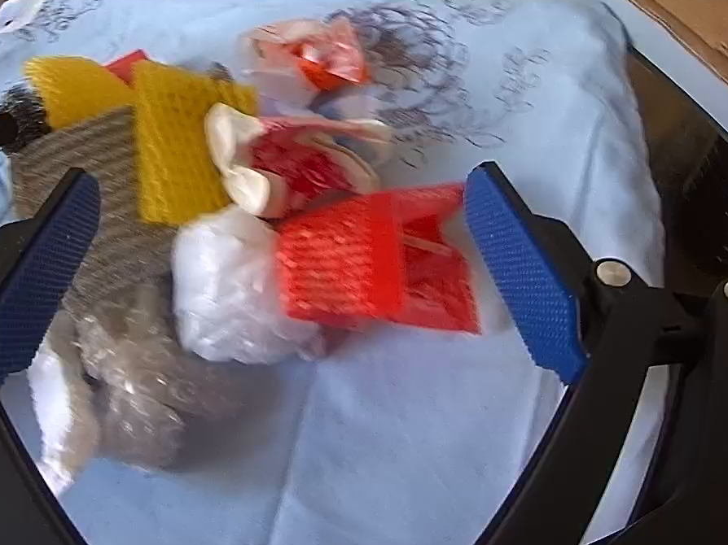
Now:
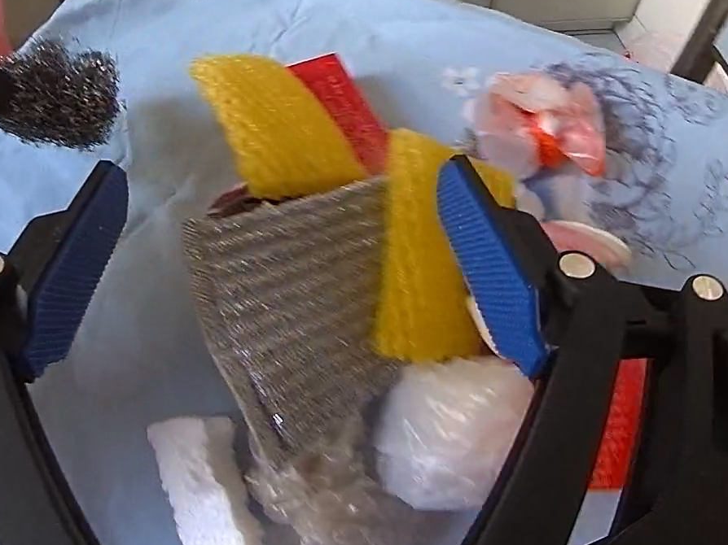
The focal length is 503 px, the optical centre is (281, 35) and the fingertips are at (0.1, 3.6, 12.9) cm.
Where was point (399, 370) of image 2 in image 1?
[170, 239]
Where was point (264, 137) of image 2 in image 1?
[64, 96]
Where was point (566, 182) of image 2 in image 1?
[351, 101]
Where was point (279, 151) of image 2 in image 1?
[73, 102]
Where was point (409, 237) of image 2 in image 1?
[149, 130]
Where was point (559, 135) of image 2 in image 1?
[324, 60]
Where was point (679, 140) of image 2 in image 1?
[469, 42]
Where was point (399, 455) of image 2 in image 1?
[181, 309]
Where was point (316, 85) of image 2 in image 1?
[125, 72]
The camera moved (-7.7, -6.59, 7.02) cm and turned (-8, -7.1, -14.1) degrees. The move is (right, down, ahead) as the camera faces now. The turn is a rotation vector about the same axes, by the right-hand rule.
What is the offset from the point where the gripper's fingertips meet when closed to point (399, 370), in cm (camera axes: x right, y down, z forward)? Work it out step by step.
In image 1: (170, 239)
Lens distortion: too large to triangulate
Depth by eye ~ 13.7 cm
Right of the camera ~ 3.9 cm
Down from the camera ~ 11.2 cm
Offset = (right, down, depth) - fingertips = (3.9, 11.2, 13.7) - (0.1, 3.6, 12.9) = (3.8, 7.6, 0.8) cm
Would the fingertips close on that exact spot? no
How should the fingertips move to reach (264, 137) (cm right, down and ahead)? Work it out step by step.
In image 1: (64, 96)
Lens distortion: large, but it has little effect on this depth
With the camera's turn undone = (64, 96) rotated by (8, 7.1, 14.1) degrees = (135, -20)
Disparity in y = -20 - 137 = -157 px
Pixels from centre = -20 - 35 = -55 px
Depth = (focal length * move down - pixels from centre * move ahead) / disparity = (503 * (-6.59) - (-55) * 7.02) / (-157) = (-3314.77 - (-386.1)) / (-157) = -2928.67 / (-157) = 18.7 cm
Right of the camera = (x - centre x) * depth / focal length = (264 - 281) * 18.7 / 503 = -0.6 cm
Down from the camera = (y - centre y) * depth / focal length = (137 - 35) * 18.7 / 503 = 3.8 cm
Offset = (right, down, depth) - fingertips = (-0.6, 3.8, 18.7) - (0.1, 3.6, 12.9) = (-0.7, 0.2, 5.8) cm
Would the fingertips close on that exact spot? no
